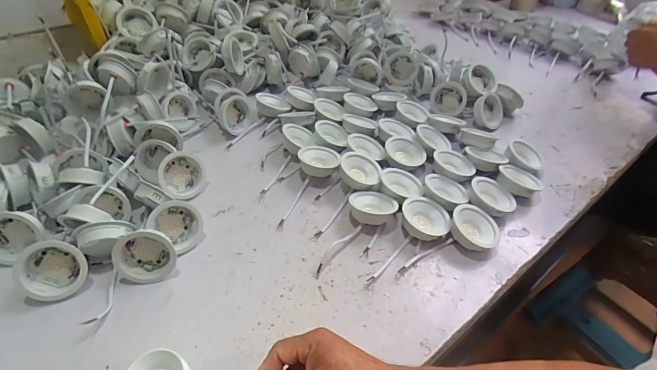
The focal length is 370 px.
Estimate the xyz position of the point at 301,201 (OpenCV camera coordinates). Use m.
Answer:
(-0.042, 0.026, 0.578)

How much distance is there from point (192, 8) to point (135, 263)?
61.8 cm

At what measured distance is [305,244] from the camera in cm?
52.4

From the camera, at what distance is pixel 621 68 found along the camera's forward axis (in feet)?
2.832

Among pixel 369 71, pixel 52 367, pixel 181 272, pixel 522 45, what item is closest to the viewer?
pixel 52 367

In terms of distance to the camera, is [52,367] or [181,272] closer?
[52,367]

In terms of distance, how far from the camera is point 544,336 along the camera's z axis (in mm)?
1167

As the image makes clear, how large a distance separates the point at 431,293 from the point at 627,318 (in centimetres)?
105.1

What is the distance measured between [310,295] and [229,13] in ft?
2.311

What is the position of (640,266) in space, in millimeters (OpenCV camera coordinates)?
(744, 194, 877)

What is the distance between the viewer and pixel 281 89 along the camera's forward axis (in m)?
0.815

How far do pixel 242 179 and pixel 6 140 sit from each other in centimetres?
38.3

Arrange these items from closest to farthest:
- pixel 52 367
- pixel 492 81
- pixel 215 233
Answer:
pixel 52 367
pixel 215 233
pixel 492 81

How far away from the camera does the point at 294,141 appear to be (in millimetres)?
654

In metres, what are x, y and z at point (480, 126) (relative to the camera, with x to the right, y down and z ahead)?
(0.302, -0.115, 0.731)

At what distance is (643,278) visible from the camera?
0.888 m

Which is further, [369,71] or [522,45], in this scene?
[522,45]

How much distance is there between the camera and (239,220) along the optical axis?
21.77 inches

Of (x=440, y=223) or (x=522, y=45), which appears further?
(x=522, y=45)

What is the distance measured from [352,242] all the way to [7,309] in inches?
16.98

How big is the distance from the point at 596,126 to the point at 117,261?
2.946 ft

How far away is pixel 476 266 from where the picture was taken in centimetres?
50.2

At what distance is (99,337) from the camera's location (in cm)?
41.7
